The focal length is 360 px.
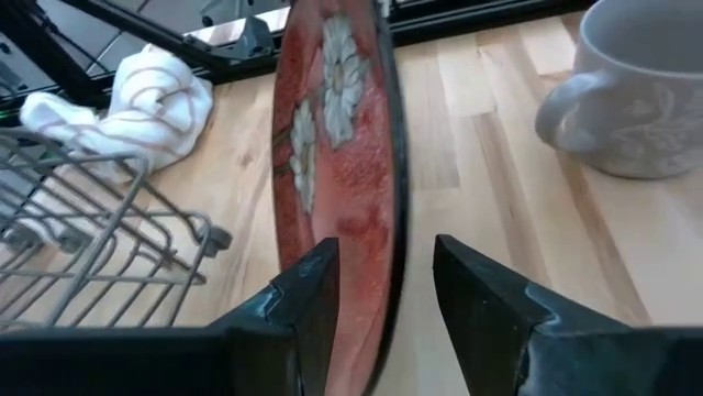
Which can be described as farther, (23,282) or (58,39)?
(58,39)

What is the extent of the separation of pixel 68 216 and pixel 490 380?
42.4cm

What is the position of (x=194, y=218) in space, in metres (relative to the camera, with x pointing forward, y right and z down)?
(0.354, -0.156, 0.021)

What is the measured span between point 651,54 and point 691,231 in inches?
4.77

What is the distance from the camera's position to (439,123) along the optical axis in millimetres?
354

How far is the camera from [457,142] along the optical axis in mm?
334

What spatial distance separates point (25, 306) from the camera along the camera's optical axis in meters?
0.329

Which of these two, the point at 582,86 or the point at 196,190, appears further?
the point at 196,190

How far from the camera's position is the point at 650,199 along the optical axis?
24.9 centimetres

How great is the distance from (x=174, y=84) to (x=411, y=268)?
1.121ft

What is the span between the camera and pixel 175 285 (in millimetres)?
308

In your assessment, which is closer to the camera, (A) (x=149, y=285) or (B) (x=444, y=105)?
(A) (x=149, y=285)

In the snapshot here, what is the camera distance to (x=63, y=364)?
0.035 m

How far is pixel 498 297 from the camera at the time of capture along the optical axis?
2.59 inches

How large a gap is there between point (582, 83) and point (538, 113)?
0.098 ft

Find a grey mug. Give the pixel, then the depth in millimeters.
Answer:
(639,92), 206 millimeters

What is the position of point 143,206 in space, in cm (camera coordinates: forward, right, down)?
(38.6, -22.7, 1.0)

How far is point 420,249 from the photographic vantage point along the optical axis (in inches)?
10.78
